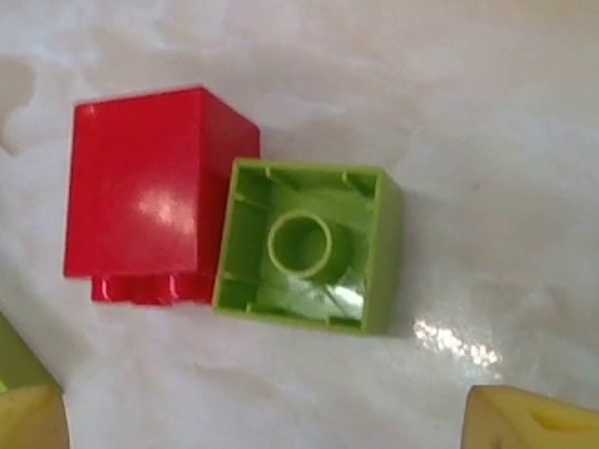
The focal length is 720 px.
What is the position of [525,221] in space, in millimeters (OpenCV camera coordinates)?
(46, -1, 151)

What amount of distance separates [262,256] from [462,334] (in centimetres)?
4.4

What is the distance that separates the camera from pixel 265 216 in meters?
0.151

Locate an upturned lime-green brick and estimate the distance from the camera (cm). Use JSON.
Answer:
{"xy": [307, 243], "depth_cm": 14.7}

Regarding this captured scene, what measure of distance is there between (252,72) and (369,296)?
0.070 meters

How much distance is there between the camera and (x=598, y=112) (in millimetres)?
149

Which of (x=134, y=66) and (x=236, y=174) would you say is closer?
(x=236, y=174)

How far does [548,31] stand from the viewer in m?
0.155

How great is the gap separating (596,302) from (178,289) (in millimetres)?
82

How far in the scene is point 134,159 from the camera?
14.6 cm

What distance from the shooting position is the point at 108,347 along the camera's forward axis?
17.7 centimetres

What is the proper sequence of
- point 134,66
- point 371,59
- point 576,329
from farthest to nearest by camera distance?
point 134,66, point 371,59, point 576,329

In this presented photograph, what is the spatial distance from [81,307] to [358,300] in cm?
7.5

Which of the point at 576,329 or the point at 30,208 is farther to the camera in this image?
the point at 30,208

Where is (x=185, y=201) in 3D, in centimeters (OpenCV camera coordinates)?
(-2.3, -0.5, 14.1)

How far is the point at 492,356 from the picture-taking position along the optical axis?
5.86 inches

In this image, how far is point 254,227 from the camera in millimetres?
149

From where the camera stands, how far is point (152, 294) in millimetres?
150
